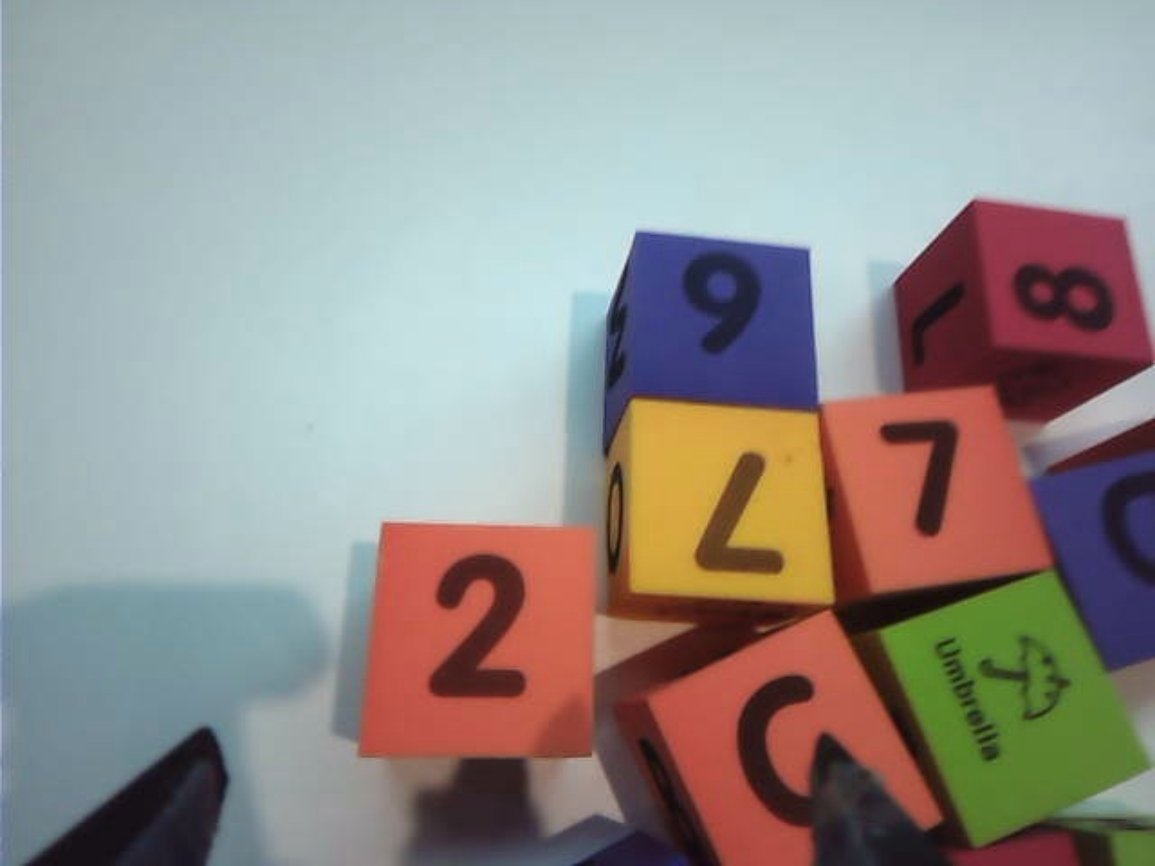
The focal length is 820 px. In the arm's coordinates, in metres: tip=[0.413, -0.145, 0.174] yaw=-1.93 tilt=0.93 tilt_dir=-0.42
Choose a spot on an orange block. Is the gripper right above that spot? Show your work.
Orange block: at (482, 608)
Spot straight below the gripper: (506, 787)
Error right in the image: about -0.008 m
Error up in the image: about 0.035 m
Image right, in the arm's axes = (cos(yaw), sin(yaw)) = (cos(-1.93), sin(-1.93)) = (-0.352, -0.936)
Image up, in the arm's axes = (-sin(yaw), cos(yaw)) = (0.936, -0.352)
Move = error right * image right + error up * image up = -0.008 * (-0.352, -0.936) + 0.035 * (0.936, -0.352) = (0.036, -0.005) m
Goal = tip + move = (0.413, -0.145) + (0.036, -0.005) = (0.449, -0.150) m
Distance to move = sqrt(0.036^2 + (-0.005)^2) = 0.036 m
Lined up (within 0.02 m)? 0.036 >= 0.02, so no
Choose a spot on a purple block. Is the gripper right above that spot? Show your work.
Purple block: at (711, 316)
Spot straight below the gripper: (506, 787)
Error right in the image: about 0.047 m
Error up in the image: about 0.116 m
Image right, in the arm's axes = (cos(yaw), sin(yaw)) = (cos(-1.93), sin(-1.93)) = (-0.352, -0.936)
Image up, in the arm's axes = (-sin(yaw), cos(yaw)) = (0.936, -0.352)
Move = error right * image right + error up * image up = 0.047 * (-0.352, -0.936) + 0.116 * (0.936, -0.352) = (0.092, -0.085) m
Goal = tip + move = (0.413, -0.145) + (0.092, -0.085) = (0.505, -0.230) m
Distance to move = sqrt(0.092^2 + (-0.085)^2) = 0.125 m
Lined up (within 0.02 m)? 0.125 >= 0.02, so no
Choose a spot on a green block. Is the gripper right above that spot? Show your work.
Green block: at (997, 684)
Spot straight below the gripper: (506, 787)
Error right in the image: about 0.114 m
Error up in the image: about 0.025 m
Image right, in the arm's axes = (cos(yaw), sin(yaw)) = (cos(-1.93), sin(-1.93)) = (-0.352, -0.936)
Image up, in the arm's axes = (-sin(yaw), cos(yaw)) = (0.936, -0.352)
Move = error right * image right + error up * image up = 0.114 * (-0.352, -0.936) + 0.025 * (0.936, -0.352) = (-0.017, -0.116) m
Goal = tip + move = (0.413, -0.145) + (-0.017, -0.116) = (0.396, -0.261) m
Distance to move = sqrt((-0.017)^2 + (-0.116)^2) = 0.117 m
Lined up (within 0.02 m)? 0.117 >= 0.02, so no
